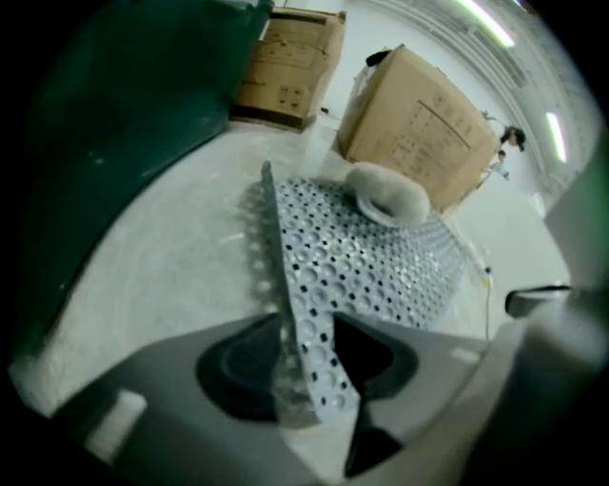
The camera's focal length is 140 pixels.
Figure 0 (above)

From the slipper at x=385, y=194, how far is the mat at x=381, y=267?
roughly 13 centimetres

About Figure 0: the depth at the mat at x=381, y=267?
roughly 21 centimetres

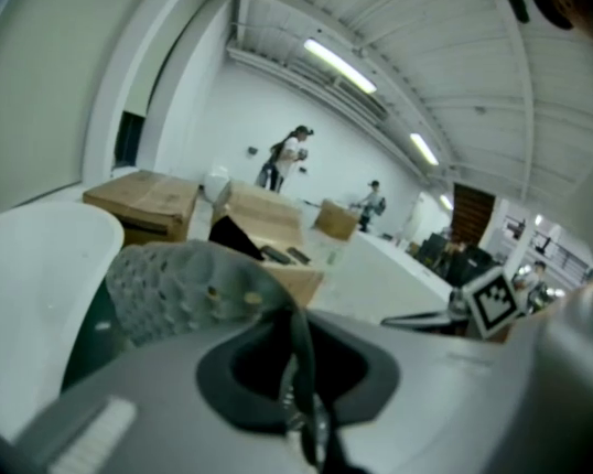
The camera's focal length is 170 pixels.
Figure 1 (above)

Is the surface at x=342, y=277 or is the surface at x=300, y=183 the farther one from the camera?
the surface at x=300, y=183

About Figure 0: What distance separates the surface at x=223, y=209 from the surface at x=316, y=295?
roughly 17 centimetres

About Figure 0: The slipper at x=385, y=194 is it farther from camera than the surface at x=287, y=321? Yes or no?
yes

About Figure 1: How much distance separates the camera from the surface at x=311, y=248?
roughly 241 centimetres

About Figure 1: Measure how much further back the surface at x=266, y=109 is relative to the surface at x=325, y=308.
roughly 117 centimetres

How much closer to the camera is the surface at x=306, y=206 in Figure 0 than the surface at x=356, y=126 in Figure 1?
286 centimetres

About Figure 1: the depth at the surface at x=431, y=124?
roughly 199 centimetres

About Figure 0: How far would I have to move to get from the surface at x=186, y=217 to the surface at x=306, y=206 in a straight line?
roughly 19 centimetres

